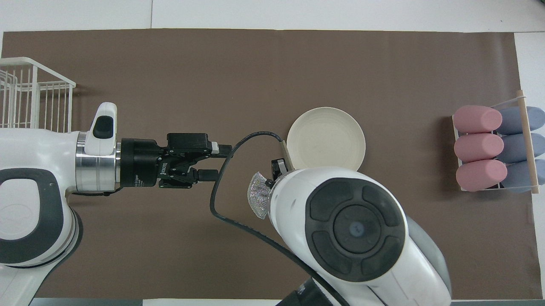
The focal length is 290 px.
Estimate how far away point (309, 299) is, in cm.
24.8
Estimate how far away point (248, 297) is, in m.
0.813
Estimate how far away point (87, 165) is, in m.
0.390
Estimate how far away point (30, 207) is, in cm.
33.6
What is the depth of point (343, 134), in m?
0.855
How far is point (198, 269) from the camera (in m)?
0.817
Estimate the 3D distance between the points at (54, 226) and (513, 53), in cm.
119.2
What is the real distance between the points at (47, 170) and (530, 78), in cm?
120.6
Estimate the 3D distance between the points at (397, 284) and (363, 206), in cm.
6.3
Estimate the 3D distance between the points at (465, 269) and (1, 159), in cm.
103.2
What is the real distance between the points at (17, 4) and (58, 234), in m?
0.979
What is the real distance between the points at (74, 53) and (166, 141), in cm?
39.4
